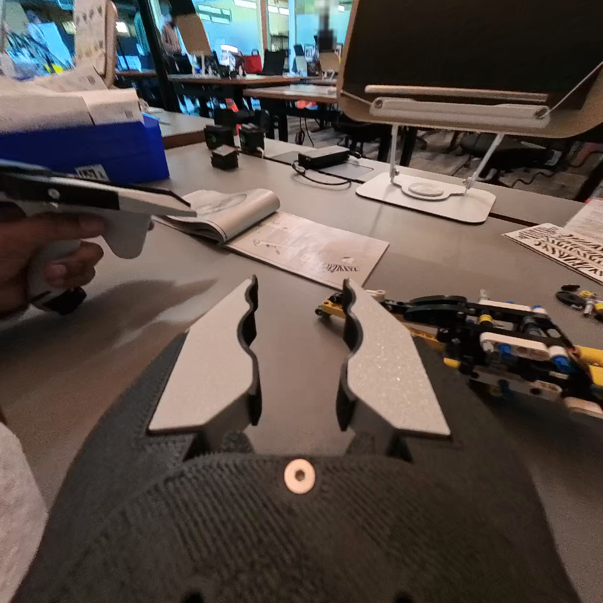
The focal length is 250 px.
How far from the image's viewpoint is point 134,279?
0.288 metres

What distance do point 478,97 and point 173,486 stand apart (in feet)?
1.537

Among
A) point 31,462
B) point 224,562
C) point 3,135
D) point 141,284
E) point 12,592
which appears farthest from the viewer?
point 3,135

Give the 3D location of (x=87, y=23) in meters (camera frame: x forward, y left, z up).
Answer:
(0.909, 0.768, 0.999)

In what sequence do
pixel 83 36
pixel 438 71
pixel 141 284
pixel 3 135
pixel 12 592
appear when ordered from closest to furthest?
pixel 12 592 < pixel 141 284 < pixel 438 71 < pixel 3 135 < pixel 83 36

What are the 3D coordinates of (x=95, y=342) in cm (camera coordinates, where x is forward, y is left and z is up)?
(22.3, 18.1, -3.6)

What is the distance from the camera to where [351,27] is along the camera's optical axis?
1.156ft

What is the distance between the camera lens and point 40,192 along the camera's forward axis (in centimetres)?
17.2

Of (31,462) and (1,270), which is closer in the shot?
(31,462)

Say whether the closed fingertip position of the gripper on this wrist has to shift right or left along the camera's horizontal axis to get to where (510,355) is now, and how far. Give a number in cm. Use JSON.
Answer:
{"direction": "right", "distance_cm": 12.2}

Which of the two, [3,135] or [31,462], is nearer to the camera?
[31,462]

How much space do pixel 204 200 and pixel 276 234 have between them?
0.171m

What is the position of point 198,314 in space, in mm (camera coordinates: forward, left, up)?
(250, 101, -13)

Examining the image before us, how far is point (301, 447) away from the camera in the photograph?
0.163 m

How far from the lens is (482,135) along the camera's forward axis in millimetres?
1902

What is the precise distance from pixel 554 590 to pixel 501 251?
1.287 ft

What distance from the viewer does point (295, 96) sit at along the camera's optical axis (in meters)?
1.756

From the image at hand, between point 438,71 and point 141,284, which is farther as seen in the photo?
point 438,71

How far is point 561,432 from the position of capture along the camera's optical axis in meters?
0.171

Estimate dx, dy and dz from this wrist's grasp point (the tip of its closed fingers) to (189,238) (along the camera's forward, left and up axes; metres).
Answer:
(0.204, 0.158, 0.074)

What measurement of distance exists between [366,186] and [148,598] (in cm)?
56.0

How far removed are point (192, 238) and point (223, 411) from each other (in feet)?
1.121

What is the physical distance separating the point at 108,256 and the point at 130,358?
0.182m

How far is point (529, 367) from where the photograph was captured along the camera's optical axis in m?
0.153

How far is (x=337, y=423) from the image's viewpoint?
174 millimetres

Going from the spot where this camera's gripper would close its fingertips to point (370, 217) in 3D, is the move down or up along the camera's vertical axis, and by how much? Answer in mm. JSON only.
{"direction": "up", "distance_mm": 121}

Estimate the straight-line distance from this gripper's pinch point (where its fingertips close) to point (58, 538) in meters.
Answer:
0.129
